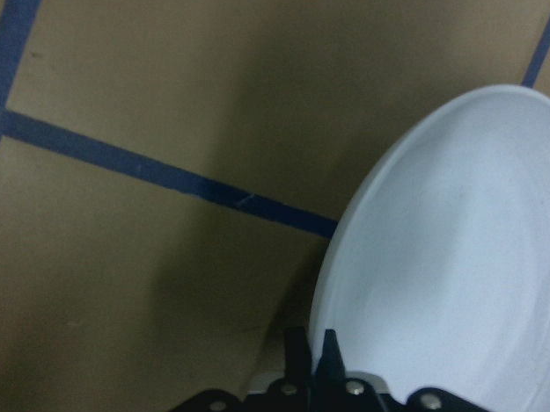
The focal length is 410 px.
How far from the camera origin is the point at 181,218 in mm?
180

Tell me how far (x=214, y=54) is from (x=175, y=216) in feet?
0.233

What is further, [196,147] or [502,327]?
[502,327]

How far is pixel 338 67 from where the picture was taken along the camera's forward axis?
0.190 m

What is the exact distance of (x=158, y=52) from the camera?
0.162 meters

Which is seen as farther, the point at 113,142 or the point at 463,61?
the point at 463,61

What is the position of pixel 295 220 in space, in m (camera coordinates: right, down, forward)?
(0.010, 0.007, 0.199)

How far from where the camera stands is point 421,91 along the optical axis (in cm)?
21.0

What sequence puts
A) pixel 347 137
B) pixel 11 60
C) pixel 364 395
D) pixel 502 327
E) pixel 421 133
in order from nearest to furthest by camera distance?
pixel 364 395, pixel 11 60, pixel 421 133, pixel 347 137, pixel 502 327

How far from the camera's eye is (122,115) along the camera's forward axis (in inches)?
6.41

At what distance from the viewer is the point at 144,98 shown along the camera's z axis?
164 mm

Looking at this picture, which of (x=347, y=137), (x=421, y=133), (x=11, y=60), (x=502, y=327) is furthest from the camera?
(x=502, y=327)

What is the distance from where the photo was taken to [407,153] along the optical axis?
173 millimetres

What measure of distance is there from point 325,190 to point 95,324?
0.121 meters

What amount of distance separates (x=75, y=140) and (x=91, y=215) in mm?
31

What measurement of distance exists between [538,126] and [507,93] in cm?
2.5

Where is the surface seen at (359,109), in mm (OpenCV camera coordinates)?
(41, -48, 199)

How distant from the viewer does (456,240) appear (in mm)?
196

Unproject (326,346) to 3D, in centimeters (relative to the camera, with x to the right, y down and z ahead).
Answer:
(1.8, 4.9, 14.1)

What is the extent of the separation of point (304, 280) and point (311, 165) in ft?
0.195

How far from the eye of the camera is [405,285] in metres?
0.193

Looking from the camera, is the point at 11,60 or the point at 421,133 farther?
the point at 421,133

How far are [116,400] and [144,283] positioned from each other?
0.058m
